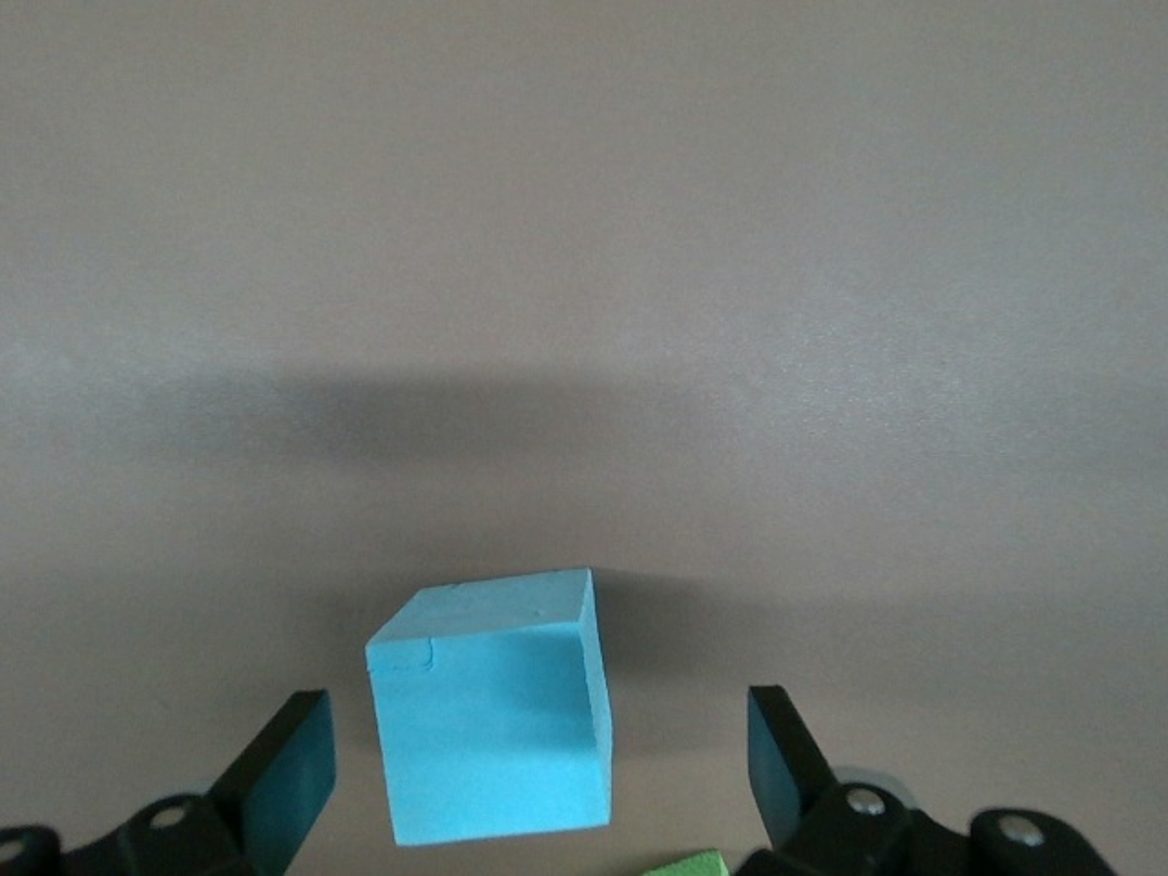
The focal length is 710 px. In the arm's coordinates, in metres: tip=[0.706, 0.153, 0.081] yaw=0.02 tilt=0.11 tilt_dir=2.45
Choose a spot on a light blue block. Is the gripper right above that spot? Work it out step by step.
Light blue block: at (495, 703)
Spot straight below the gripper: (553, 662)
Error right in the image ≈ -0.016 m
Error up in the image ≈ -0.011 m
Image right, in the arm's axes = (cos(yaw), sin(yaw)) = (cos(0.02), sin(0.02)) = (1.000, 0.020)
Image up, in the arm's axes = (-sin(yaw), cos(yaw)) = (-0.020, 1.000)
Move = error right · image right + error up · image up = -0.016 · (1.000, 0.020) + (-0.011) · (-0.020, 1.000) = (-0.016, -0.011) m
New position = tip + move = (0.706, 0.153) + (-0.016, -0.011) = (0.690, 0.142) m
Length of the move = √((-0.016)² + (-0.011)²) = 0.019 m
Lined up (within 0.02 m)? 0.019 < 0.02, so yes
